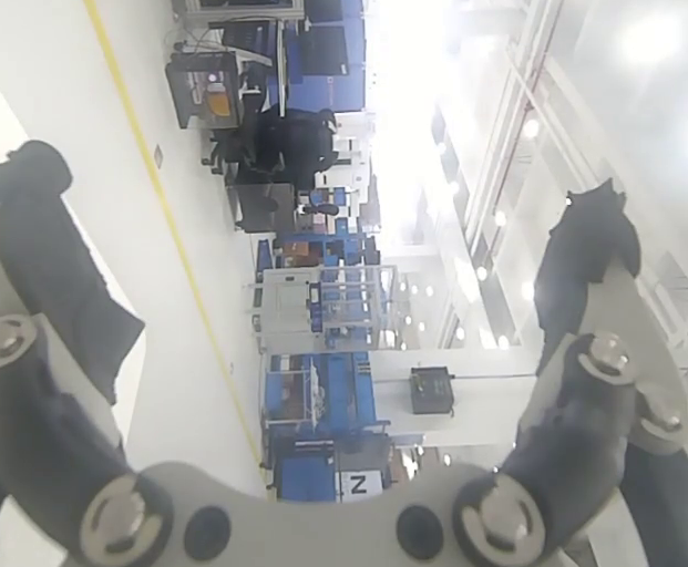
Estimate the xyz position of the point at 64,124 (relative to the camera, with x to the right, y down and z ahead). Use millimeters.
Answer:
(-1128, -648, 1854)

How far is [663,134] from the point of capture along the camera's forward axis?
4.331 meters

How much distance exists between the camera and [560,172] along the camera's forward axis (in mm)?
5576

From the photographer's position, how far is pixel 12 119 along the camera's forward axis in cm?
50.0

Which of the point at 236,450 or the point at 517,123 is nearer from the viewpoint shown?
the point at 236,450

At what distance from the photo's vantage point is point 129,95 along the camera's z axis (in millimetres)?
2415

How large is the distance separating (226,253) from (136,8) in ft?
8.137

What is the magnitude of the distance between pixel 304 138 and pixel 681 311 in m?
4.034

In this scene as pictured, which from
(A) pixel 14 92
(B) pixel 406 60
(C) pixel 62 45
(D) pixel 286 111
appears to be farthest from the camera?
(B) pixel 406 60

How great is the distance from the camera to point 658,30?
3.998m

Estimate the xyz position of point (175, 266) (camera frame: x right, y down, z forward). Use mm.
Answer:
(-1111, -148, 3235)

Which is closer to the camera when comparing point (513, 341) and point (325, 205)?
point (325, 205)

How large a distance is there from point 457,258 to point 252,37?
4.362 m

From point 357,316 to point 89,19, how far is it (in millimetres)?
4859

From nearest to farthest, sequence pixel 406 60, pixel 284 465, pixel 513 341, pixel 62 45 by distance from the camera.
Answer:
pixel 62 45 → pixel 406 60 → pixel 284 465 → pixel 513 341

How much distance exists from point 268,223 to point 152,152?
211.3cm

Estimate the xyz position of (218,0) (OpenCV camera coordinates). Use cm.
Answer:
(-88.2, -198.8, 308.5)

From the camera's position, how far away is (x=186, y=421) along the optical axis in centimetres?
352.1

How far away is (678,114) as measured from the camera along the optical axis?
4125 millimetres

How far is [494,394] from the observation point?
6.659 metres

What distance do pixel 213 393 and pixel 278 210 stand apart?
170.0cm

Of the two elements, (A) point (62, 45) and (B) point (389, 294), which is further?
(B) point (389, 294)

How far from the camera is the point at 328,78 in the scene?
10.938 ft
